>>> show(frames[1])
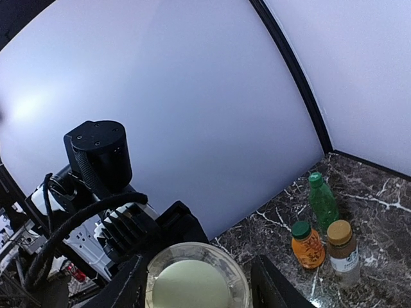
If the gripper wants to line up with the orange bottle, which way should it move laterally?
Right
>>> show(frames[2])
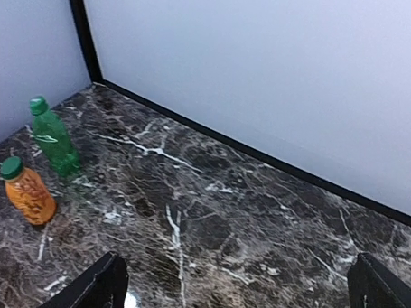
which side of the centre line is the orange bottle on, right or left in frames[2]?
Left
